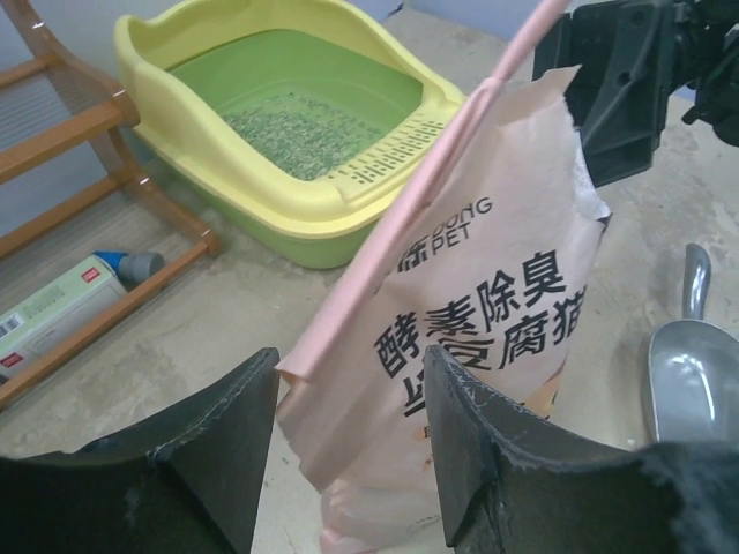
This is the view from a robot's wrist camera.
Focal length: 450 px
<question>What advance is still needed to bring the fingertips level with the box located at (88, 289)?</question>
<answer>About 16.9 centimeters along the axis.</answer>
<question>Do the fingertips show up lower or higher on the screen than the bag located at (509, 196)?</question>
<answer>The fingertips are lower in the picture.</answer>
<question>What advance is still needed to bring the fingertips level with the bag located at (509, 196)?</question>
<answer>About 6.0 centimeters along the axis.</answer>
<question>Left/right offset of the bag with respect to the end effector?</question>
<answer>It comes to 6.1 centimeters right.</answer>
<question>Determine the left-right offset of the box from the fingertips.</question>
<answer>About 23.4 centimeters left, I think.</answer>
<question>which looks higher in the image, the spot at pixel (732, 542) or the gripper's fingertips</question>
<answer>The gripper's fingertips are higher in the image.</answer>
